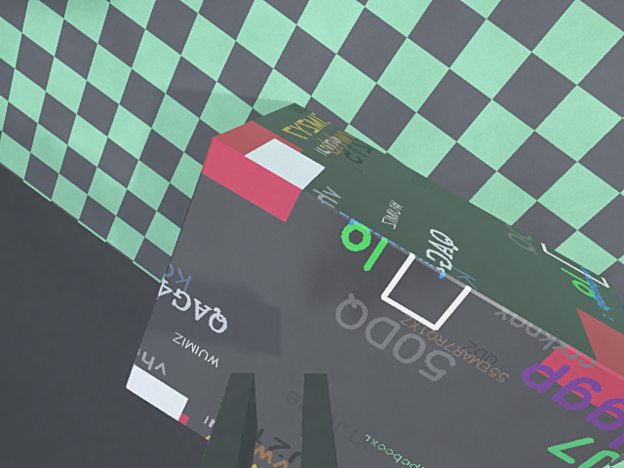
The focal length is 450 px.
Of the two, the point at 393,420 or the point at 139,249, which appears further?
the point at 139,249

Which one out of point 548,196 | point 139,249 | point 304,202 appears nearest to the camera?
point 304,202

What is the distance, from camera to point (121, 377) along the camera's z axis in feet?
4.94

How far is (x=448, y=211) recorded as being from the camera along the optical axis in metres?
0.18

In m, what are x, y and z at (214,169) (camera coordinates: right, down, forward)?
(-0.031, -0.020, 0.141)

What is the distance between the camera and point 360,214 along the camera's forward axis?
0.455ft

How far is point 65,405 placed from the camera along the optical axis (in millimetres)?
1677

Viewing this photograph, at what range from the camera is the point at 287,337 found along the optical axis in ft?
0.53

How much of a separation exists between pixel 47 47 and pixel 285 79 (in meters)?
0.13

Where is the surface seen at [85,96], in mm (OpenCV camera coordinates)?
(-120, -73, 237)

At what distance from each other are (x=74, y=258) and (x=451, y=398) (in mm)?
1416

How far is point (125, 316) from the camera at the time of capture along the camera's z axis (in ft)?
4.52

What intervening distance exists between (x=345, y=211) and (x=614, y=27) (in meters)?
0.12

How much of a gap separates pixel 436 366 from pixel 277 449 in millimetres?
83

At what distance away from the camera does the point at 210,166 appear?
141 millimetres

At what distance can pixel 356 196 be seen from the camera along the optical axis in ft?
0.49

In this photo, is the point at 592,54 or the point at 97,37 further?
the point at 97,37
